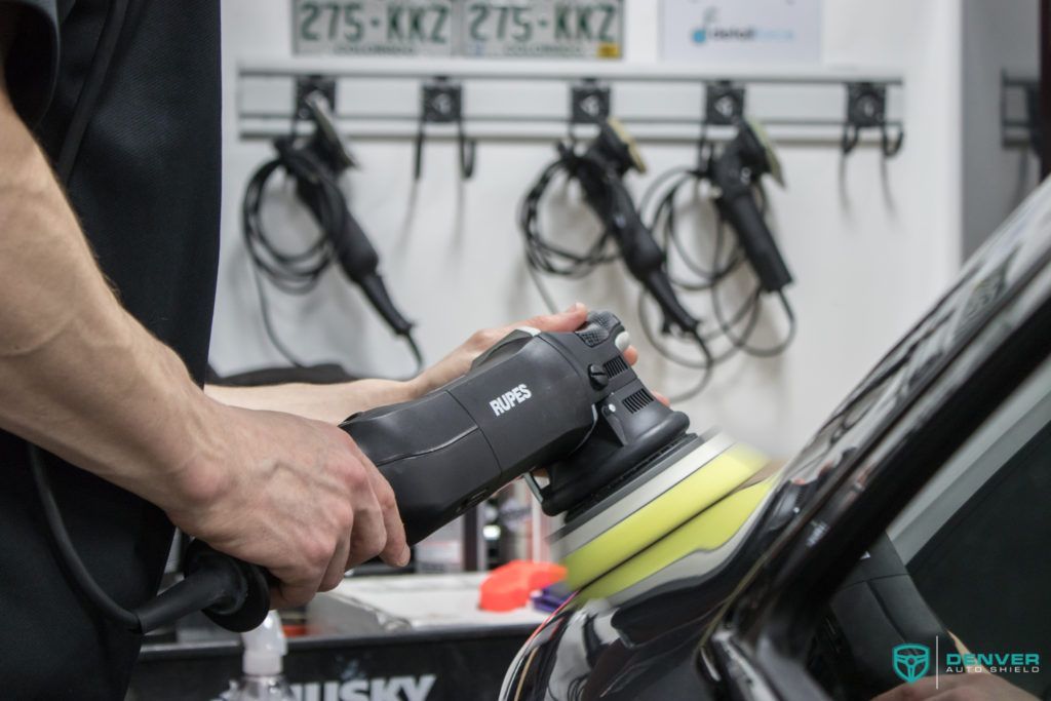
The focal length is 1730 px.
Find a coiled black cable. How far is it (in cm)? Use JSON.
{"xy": [305, 259], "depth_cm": 289.6}
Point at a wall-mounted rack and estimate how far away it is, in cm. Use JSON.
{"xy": [562, 101], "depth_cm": 295.1}
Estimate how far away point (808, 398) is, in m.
3.06
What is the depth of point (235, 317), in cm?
291.9
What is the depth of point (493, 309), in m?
2.97
